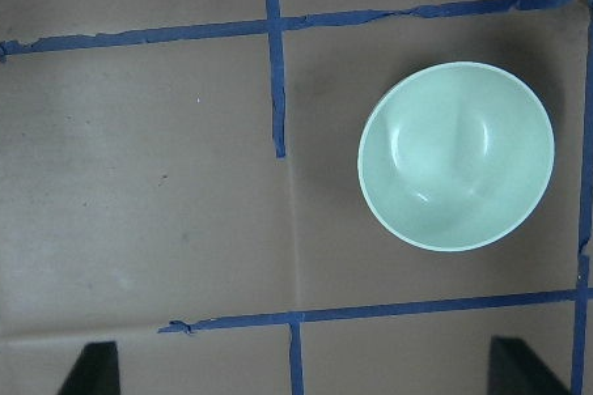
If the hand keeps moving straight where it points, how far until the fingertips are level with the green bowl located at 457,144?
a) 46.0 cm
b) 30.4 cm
b
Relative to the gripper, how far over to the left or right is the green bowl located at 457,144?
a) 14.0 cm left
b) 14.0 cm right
b
